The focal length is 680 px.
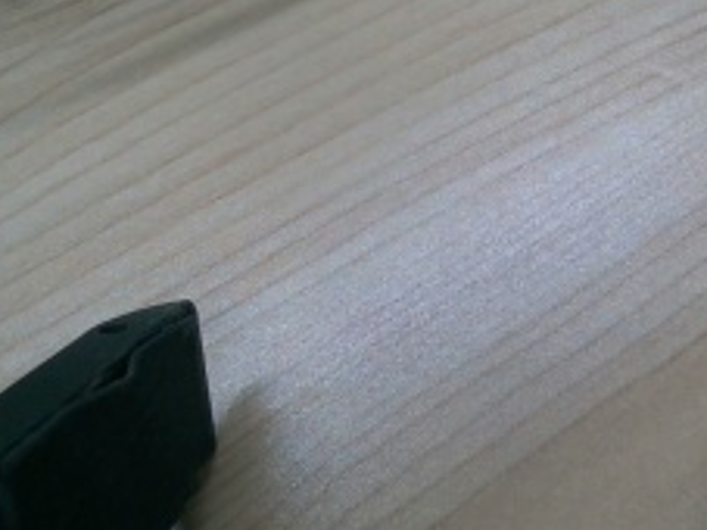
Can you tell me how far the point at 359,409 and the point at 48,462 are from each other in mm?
47

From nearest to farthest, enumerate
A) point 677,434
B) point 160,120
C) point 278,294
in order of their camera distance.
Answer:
point 677,434, point 278,294, point 160,120

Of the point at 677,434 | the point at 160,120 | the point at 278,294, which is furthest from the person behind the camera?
the point at 160,120

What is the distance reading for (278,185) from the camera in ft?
0.402

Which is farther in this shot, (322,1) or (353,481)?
(322,1)

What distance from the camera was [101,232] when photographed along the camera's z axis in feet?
0.402

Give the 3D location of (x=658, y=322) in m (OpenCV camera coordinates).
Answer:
(0.048, 0.009, 0.101)

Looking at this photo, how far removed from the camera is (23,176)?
0.427ft

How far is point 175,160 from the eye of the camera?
128 millimetres

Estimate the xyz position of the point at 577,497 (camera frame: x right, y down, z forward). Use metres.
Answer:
(0.032, 0.033, 0.091)

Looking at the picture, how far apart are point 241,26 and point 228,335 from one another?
2.64 inches

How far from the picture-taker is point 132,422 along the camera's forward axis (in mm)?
74

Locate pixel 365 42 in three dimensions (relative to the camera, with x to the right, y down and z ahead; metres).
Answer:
(0.003, -0.044, 0.136)

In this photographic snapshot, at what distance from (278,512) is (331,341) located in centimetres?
2.6

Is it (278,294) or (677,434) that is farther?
(278,294)

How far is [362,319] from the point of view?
4.26 inches

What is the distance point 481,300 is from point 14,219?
8.1cm

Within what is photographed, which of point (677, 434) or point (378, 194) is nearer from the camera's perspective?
point (677, 434)

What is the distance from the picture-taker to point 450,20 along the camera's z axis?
13.7cm

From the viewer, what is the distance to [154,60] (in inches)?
5.51

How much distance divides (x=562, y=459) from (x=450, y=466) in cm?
1.6

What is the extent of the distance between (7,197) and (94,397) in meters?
0.073

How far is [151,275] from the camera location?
4.61 inches
